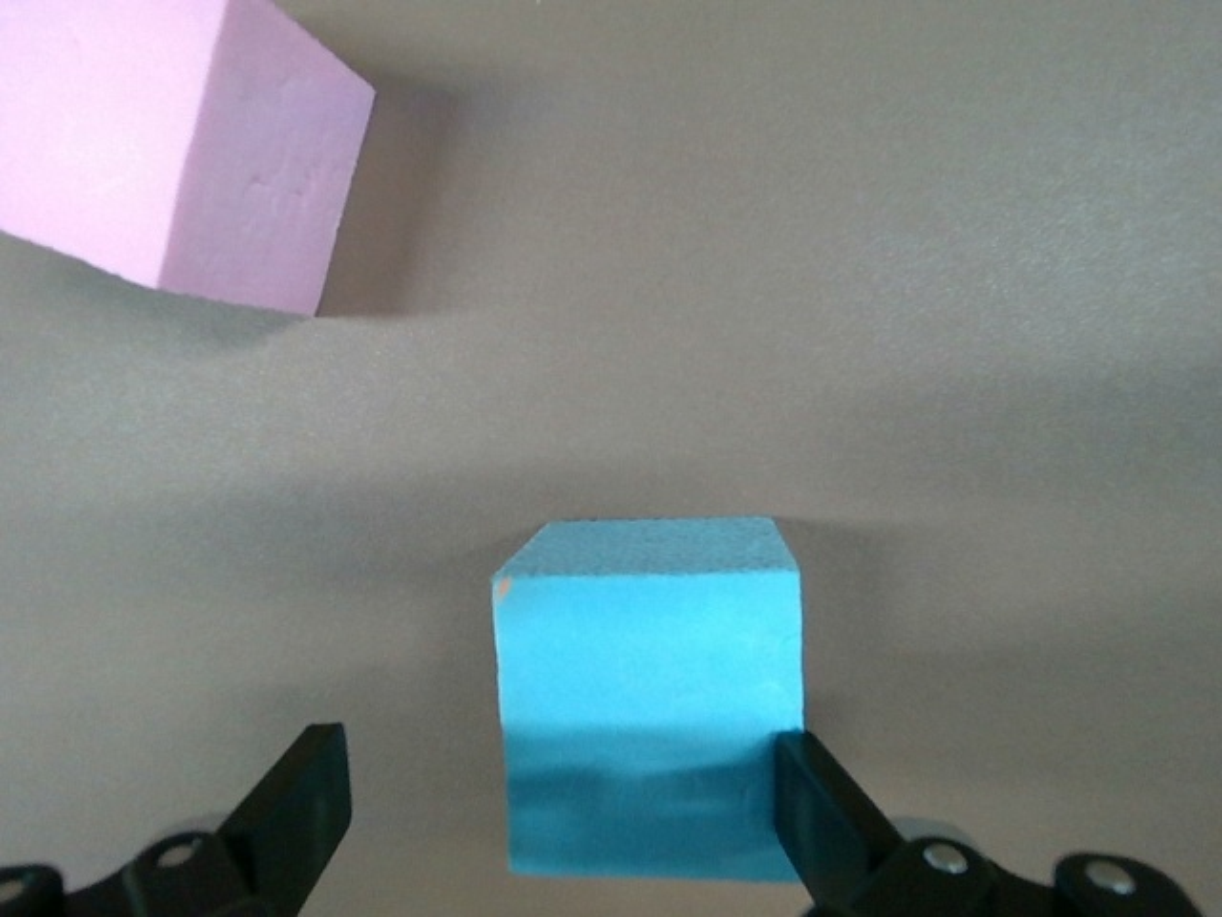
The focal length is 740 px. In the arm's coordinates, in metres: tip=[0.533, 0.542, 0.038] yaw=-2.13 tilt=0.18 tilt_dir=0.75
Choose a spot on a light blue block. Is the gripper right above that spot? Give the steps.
Light blue block: pixel (646, 694)
Spot straight below the gripper: (567, 730)
Gap right in the picture ≈ 0.021 m
Gap up in the picture ≈ 0.017 m
Picture right, in the arm's axes = (cos(yaw), sin(yaw)) = (cos(-2.13), sin(-2.13)) = (-0.531, -0.848)
Picture up, in the arm's axes = (-sin(yaw), cos(yaw)) = (0.848, -0.531)
Move = gap right × picture right + gap up × picture up = 0.021 × (-0.531, -0.848) + 0.017 × (0.848, -0.531) = (0.003, -0.027) m
Target = tip + move = (0.533, 0.542) + (0.003, -0.027) = (0.536, 0.515) m
Distance to move = √(0.003² + (-0.027)²) = 0.027 m
Lined up (within 0.02 m)? 0.027 ≥ 0.02, so no
